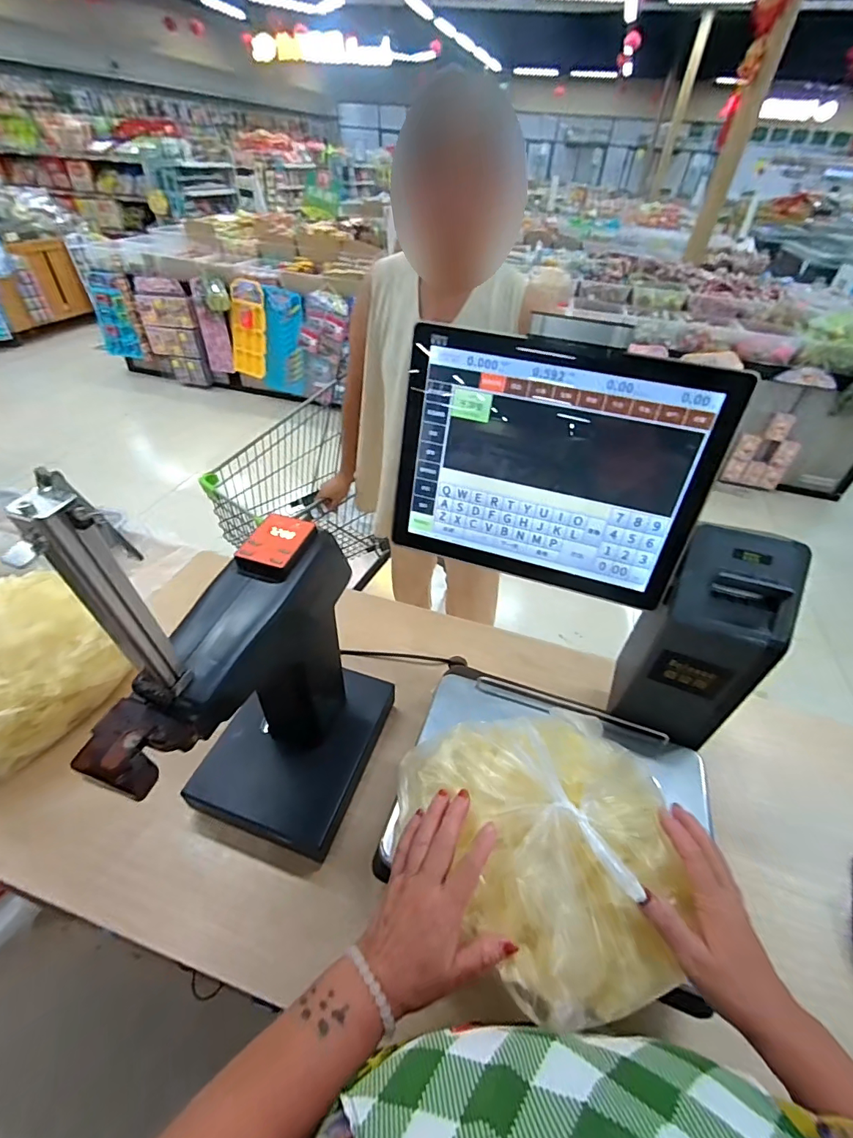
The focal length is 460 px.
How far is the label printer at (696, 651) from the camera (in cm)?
58.2
